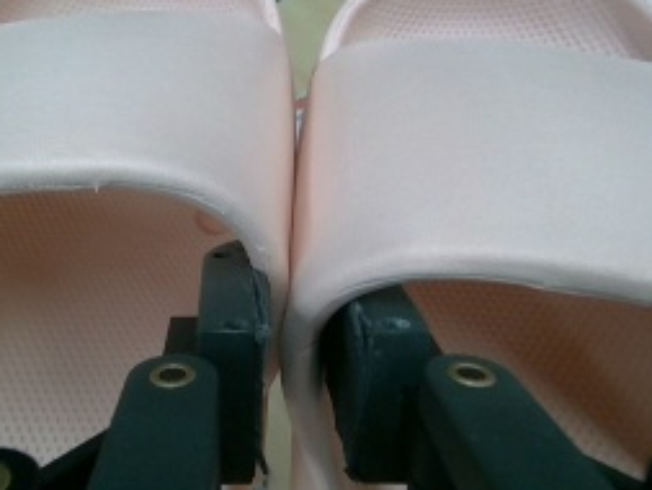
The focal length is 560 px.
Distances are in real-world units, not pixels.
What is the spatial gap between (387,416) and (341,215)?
0.03 m

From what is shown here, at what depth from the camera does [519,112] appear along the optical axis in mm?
107

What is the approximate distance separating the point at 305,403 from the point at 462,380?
33 mm

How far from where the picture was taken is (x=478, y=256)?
84 mm

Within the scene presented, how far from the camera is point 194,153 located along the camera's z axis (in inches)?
3.62

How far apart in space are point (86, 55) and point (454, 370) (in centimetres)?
9.1

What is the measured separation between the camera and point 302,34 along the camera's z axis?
0.53 metres

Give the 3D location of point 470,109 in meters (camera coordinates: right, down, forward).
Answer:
(0.026, -0.025, 0.108)

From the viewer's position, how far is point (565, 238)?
0.285 feet

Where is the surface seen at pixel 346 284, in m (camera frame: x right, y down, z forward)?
(0.003, 0.006, 0.087)

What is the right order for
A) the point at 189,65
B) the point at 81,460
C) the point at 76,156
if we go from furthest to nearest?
1. the point at 189,65
2. the point at 76,156
3. the point at 81,460

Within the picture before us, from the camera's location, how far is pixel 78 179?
0.276 ft

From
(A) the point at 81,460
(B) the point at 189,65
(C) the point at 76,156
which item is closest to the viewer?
(A) the point at 81,460

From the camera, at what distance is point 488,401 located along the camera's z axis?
69mm

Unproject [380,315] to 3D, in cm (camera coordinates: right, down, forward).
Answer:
(0.7, 1.0, 8.1)

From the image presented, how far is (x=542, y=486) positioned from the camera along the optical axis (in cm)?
5.7

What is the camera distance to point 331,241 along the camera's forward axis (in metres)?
0.09

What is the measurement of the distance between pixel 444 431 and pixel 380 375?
13 millimetres

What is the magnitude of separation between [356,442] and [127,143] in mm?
59

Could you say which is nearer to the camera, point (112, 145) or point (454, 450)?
point (454, 450)

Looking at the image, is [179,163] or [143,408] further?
[179,163]

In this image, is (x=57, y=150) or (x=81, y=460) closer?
(x=81, y=460)
